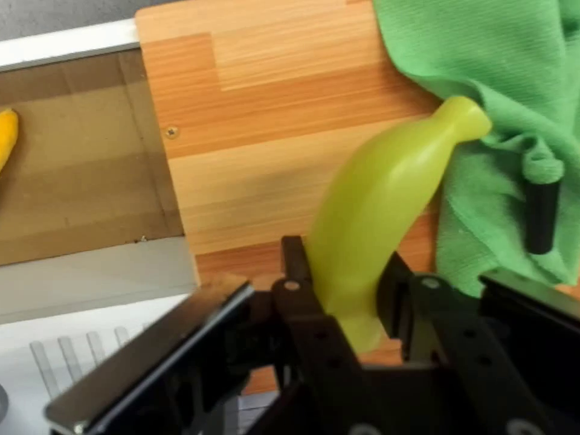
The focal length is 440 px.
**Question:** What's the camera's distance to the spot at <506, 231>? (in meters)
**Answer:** 0.253 meters.

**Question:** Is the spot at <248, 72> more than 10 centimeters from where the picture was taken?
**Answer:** Yes.

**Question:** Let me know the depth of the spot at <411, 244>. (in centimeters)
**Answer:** 27.2 centimeters.

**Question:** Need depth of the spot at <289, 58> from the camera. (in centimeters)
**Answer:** 22.8 centimeters.

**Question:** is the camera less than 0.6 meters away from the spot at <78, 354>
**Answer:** Yes.

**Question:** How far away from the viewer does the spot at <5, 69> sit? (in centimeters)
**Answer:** 28.8 centimeters.

